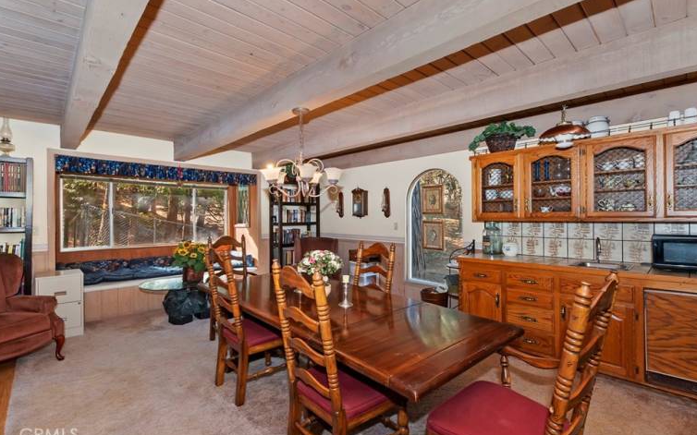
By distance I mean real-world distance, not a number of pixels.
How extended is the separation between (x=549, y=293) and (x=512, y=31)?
6.66ft

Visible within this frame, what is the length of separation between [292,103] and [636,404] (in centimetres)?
313

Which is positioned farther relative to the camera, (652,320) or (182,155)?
(182,155)

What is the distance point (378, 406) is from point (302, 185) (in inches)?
74.9

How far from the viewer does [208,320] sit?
408 centimetres

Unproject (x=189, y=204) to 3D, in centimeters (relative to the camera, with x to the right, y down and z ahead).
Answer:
(-260, -21, 549)

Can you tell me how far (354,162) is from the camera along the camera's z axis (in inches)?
209

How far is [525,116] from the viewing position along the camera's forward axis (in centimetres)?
341

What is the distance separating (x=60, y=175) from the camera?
436cm

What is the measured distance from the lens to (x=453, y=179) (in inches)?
166

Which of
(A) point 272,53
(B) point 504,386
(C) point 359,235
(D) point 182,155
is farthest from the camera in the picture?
(C) point 359,235

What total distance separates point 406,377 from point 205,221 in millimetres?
5129

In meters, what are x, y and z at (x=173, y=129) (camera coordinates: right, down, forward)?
(-2.08, -1.04, 3.99)

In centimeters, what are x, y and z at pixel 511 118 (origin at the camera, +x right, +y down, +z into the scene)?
(170, -103, 352)

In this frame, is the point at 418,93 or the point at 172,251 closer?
the point at 418,93

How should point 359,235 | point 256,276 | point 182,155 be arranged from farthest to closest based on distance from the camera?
1. point 359,235
2. point 182,155
3. point 256,276

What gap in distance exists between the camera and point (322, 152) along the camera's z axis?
4.18m

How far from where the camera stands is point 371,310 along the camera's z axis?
2097mm

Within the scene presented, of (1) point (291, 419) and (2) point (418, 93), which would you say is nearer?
(1) point (291, 419)

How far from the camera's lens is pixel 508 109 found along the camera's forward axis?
253cm

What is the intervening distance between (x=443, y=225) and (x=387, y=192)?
2.94 feet

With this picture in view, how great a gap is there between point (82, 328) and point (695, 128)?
5.72 m

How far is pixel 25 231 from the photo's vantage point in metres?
3.43
